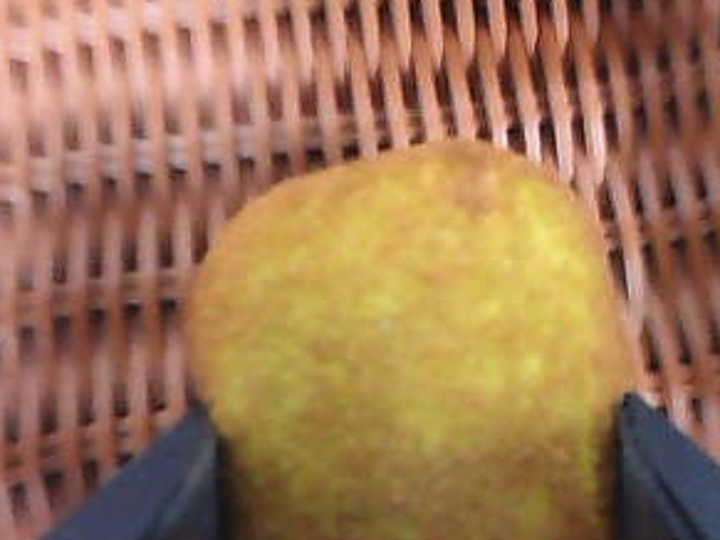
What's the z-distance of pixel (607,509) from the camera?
11 cm
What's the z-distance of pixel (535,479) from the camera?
11 cm
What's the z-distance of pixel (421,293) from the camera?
11 cm
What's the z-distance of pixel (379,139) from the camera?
18 cm
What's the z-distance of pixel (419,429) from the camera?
11 cm
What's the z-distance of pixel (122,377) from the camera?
18 cm
